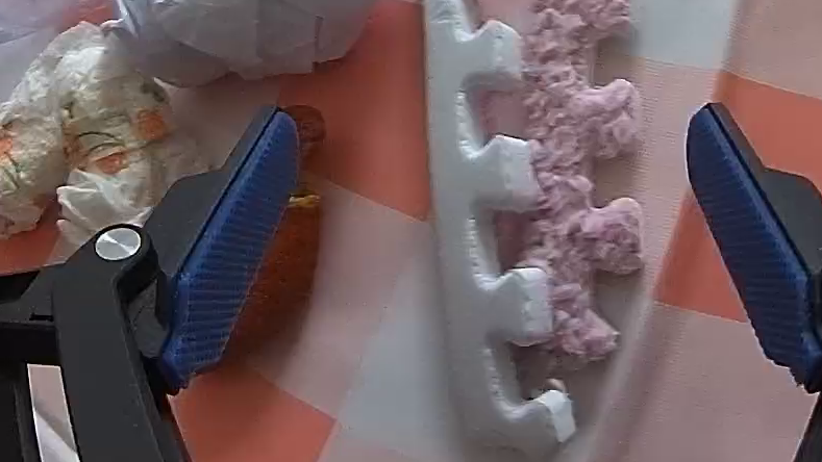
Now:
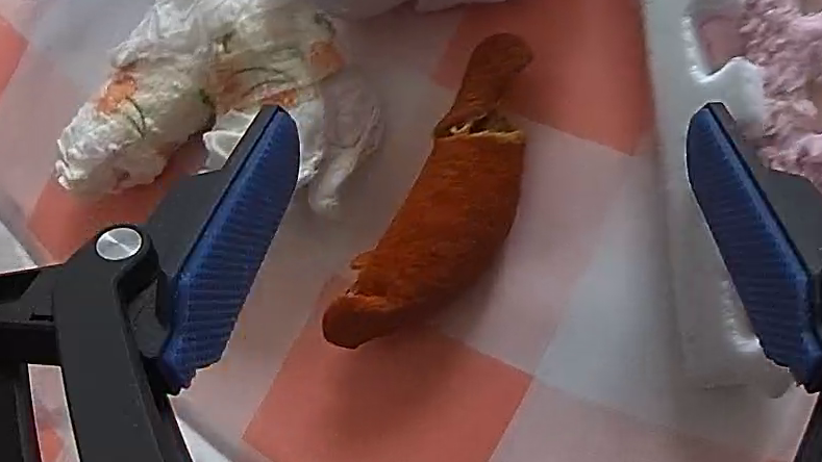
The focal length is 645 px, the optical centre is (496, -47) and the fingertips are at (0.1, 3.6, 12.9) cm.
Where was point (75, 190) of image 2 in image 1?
out of view
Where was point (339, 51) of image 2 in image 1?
[163, 118]
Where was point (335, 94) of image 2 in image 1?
[162, 156]
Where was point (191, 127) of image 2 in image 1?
[57, 180]
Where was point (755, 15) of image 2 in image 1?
[539, 88]
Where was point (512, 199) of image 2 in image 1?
[308, 258]
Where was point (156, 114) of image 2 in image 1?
[28, 169]
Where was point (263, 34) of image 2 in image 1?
[98, 103]
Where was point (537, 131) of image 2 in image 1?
[338, 195]
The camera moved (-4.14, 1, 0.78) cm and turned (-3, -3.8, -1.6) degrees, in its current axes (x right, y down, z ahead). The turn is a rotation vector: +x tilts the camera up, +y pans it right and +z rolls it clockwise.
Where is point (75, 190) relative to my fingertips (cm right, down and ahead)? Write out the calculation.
Same point in image 1: out of view, so can't triangulate
Depth by eye ≈ 14.6 cm
Right of the camera ≈ -12.0 cm
Down from the camera ≈ 6.8 cm
From the fingertips = (right, down, depth) - fingertips = (-12.0, 6.8, 14.6) - (0.1, 3.6, 12.9) = (-12.1, 3.2, 1.7) cm
Would the fingertips close on that exact spot? no
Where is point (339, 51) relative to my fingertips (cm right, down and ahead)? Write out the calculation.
Same point in image 1: (163, 118)
Lens distortion: too large to triangulate
Depth by eye ≈ 15.1 cm
Right of the camera ≈ -3.8 cm
Down from the camera ≈ 2.4 cm
From the fingertips = (right, down, depth) - fingertips = (-3.8, 2.4, 15.1) - (0.1, 3.6, 12.9) = (-3.9, -1.2, 2.2) cm
Would the fingertips close on that exact spot? no
